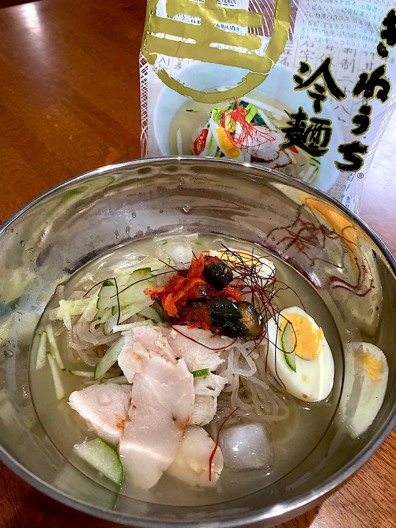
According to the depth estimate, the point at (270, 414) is 31.1 centimeters from the camera.
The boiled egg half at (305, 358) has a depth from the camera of 31.8 centimeters.
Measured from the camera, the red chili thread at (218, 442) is 29.7 centimeters away.
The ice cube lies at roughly 29.4 centimeters from the camera.
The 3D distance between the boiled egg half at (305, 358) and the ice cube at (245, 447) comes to 6.1 centimeters.
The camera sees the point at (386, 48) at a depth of 32.8 centimeters.
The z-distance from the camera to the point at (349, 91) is 34.7 centimeters.
